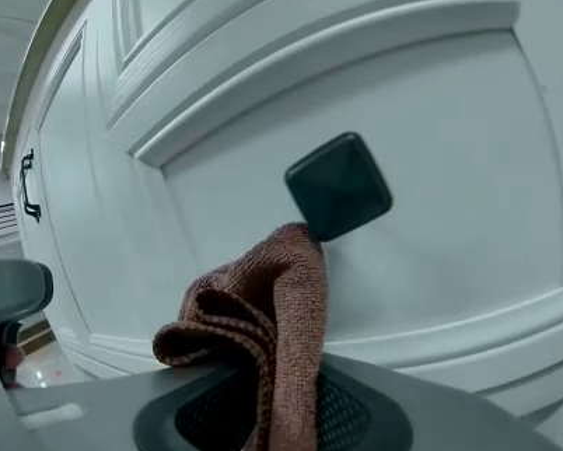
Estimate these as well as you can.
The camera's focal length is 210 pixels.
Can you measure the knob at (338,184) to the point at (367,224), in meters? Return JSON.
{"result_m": 0.025}
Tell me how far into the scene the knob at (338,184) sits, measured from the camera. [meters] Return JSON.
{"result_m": 0.068}
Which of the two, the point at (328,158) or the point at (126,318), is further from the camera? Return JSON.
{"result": "point at (126,318)"}
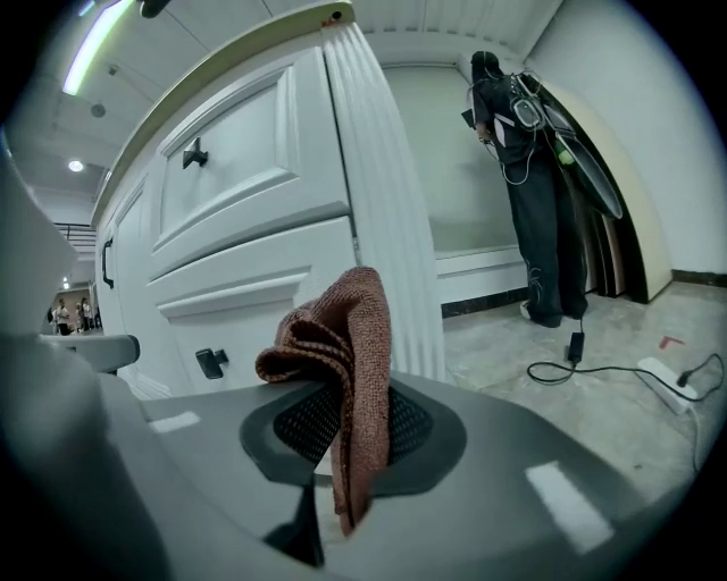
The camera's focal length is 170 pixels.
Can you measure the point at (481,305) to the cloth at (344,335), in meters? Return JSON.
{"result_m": 1.276}
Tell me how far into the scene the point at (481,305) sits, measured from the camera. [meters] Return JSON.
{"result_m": 1.047}
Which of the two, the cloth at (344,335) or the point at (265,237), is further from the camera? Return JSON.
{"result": "point at (265,237)"}
